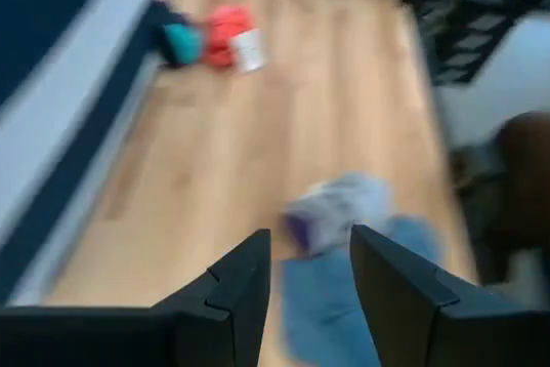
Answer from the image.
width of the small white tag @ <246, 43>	39 millimetres
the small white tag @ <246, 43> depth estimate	460 millimetres
